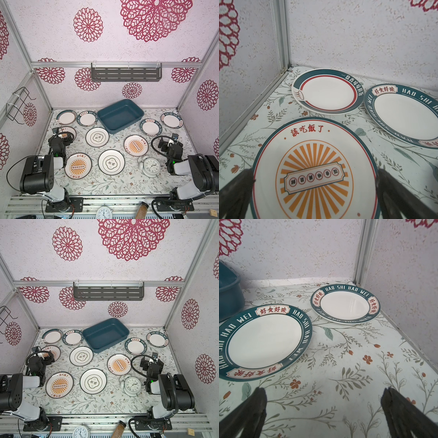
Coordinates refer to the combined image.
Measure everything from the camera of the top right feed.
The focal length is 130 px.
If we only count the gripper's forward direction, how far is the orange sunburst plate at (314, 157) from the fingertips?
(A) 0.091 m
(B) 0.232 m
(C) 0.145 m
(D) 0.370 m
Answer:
A
